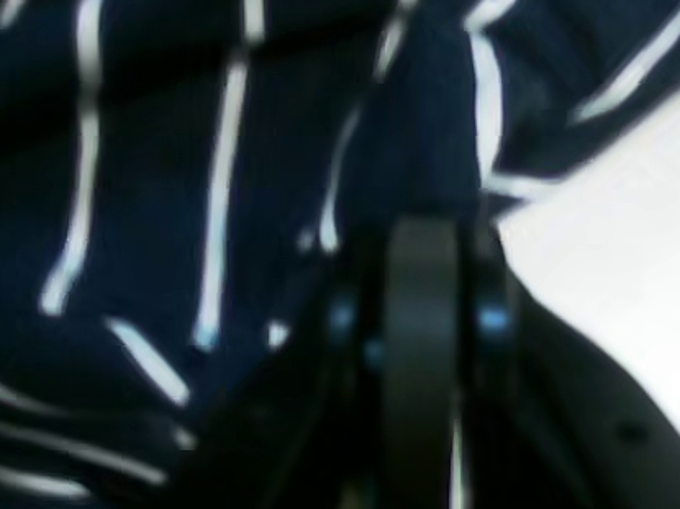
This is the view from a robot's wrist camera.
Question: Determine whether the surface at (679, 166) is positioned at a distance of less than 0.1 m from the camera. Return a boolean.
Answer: False

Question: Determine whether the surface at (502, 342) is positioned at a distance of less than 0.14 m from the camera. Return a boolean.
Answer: True

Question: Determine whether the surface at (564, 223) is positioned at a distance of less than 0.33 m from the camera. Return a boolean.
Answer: True

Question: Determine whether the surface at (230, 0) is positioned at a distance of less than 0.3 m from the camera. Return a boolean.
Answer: True

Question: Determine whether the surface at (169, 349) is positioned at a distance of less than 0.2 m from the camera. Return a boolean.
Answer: True

